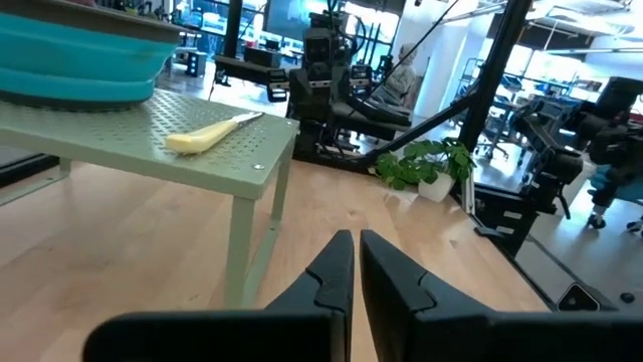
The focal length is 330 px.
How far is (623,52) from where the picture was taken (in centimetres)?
364.5

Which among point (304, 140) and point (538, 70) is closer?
point (304, 140)

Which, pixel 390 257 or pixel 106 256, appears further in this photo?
pixel 106 256

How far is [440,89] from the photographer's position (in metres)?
4.254

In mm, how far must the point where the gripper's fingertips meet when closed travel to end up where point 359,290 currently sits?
284

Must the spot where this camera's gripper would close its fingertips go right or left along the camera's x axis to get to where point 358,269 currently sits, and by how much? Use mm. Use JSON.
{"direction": "right", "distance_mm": 32}

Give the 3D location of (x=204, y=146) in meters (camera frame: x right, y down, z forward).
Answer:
(-0.087, -0.028, 0.236)

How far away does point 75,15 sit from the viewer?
216 millimetres

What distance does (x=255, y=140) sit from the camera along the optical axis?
298 millimetres

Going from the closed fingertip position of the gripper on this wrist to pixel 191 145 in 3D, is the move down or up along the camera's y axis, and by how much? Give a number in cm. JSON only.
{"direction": "up", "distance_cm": 4.5}

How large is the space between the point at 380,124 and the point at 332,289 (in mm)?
1095

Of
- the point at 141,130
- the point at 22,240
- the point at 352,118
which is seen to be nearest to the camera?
the point at 141,130

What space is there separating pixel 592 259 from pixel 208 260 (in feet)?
10.900

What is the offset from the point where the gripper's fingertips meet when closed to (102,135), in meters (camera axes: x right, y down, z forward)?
(-0.167, -0.054, 0.119)

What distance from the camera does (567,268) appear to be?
94.62 inches

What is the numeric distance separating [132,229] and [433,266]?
39.2cm

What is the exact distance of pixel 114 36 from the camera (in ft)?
0.788

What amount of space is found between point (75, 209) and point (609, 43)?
17.010 ft

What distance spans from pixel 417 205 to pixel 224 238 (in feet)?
1.314

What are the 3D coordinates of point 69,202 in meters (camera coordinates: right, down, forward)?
(-0.318, 0.023, 0.403)

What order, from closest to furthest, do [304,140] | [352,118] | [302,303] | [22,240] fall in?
1. [302,303]
2. [22,240]
3. [304,140]
4. [352,118]

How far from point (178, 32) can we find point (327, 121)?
1.544 ft

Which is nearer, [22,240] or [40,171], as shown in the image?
[22,240]

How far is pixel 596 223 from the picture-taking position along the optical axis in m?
3.457

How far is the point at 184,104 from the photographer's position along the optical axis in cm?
35.4

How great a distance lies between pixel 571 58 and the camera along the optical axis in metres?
3.896

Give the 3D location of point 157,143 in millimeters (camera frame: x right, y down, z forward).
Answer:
(-122, -30, 236)
